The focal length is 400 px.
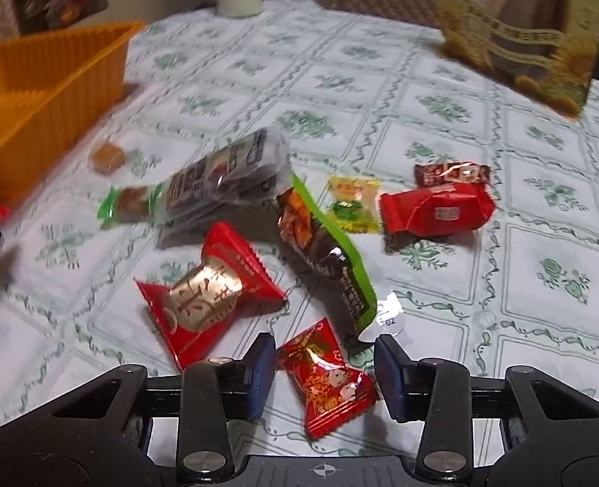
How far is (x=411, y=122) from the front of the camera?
0.32m

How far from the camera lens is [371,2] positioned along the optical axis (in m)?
1.00

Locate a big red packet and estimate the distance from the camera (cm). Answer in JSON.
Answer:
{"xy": [209, 287], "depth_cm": 17.8}

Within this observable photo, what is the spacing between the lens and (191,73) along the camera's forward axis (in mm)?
389

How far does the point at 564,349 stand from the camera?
180 millimetres

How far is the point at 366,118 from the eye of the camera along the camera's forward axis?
322mm

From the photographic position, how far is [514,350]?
182mm

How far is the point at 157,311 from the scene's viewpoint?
17.8 centimetres

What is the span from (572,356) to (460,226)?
9.8cm

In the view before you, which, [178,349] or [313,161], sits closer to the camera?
[178,349]

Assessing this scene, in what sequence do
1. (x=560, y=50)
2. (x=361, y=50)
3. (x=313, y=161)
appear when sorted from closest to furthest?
1. (x=313, y=161)
2. (x=560, y=50)
3. (x=361, y=50)

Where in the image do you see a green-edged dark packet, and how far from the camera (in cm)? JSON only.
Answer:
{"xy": [330, 255], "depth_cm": 18.2}

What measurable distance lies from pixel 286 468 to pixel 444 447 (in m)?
0.03

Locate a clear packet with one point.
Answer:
[220,183]

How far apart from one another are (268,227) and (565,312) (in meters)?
0.18

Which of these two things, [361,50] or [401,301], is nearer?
[401,301]

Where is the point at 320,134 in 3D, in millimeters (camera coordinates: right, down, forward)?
(15, -83, 306)

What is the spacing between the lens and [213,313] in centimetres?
17.6

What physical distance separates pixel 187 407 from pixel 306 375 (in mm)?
95

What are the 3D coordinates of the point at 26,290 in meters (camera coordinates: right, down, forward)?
(-0.165, 0.028, 0.206)
